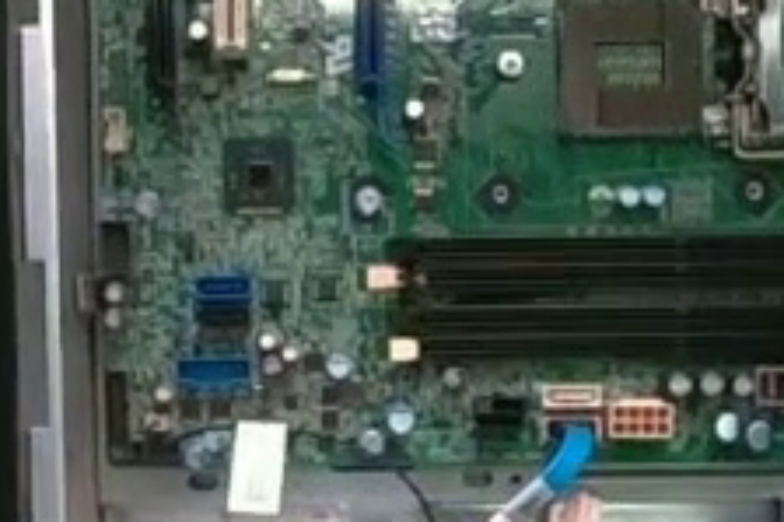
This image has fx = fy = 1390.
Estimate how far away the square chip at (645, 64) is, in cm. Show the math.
Physical size ≈ 4.2 cm
Edges: (558, 64), (701, 64)
Size in the image = 701 - 558 = 143 px
Depth = focal length · physical size / size in the image = 1390 · 4.2 / 143 = 40.8 cm
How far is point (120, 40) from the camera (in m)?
0.41
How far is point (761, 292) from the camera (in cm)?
40.5
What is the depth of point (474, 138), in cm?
40.7
